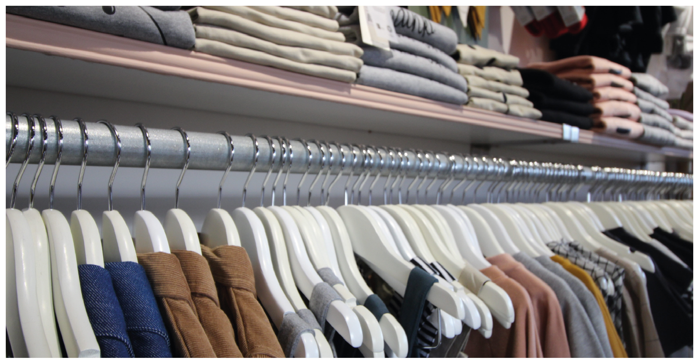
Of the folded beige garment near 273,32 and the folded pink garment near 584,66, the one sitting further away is the folded pink garment.
